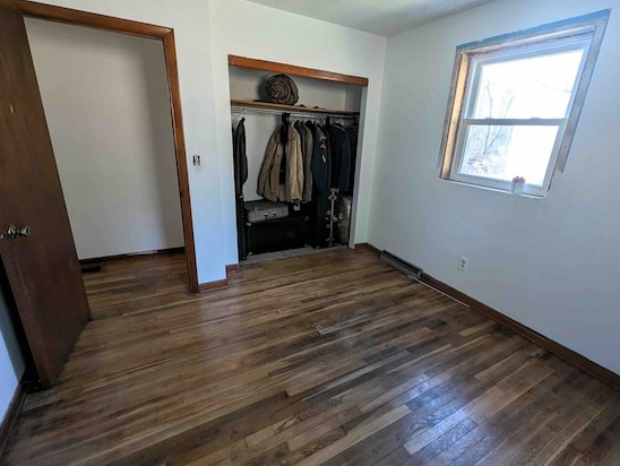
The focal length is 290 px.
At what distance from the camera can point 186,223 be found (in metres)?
2.41

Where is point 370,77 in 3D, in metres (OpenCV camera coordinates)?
(0.65, -1.64, 3.04)

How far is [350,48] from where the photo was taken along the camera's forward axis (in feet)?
9.34

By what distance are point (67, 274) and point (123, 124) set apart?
163 centimetres

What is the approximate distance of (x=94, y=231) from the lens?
10.0ft

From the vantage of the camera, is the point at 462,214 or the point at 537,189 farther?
the point at 462,214

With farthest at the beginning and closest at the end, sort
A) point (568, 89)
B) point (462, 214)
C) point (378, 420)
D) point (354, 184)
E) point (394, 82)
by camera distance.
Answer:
point (354, 184) → point (394, 82) → point (462, 214) → point (568, 89) → point (378, 420)

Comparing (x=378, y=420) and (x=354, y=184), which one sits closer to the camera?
(x=378, y=420)

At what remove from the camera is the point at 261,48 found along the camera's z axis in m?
2.50

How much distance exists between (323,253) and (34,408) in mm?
2535

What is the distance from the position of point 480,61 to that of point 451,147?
0.67m

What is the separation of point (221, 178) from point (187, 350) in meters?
1.42

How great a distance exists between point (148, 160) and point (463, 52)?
3.05 meters

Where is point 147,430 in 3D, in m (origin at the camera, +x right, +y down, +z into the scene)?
(-0.75, 0.92, 1.43)

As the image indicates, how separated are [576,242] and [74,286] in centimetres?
324

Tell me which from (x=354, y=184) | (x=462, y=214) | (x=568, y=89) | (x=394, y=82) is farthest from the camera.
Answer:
(x=354, y=184)

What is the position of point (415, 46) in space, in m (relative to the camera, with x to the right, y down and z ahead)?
(1.00, -1.74, 2.65)

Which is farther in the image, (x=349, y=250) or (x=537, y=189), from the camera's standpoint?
(x=349, y=250)

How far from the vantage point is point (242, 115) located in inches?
128

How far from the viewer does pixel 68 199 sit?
292cm

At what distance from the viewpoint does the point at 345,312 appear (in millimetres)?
2341

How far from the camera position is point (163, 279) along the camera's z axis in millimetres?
2798

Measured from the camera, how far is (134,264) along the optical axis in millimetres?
3115
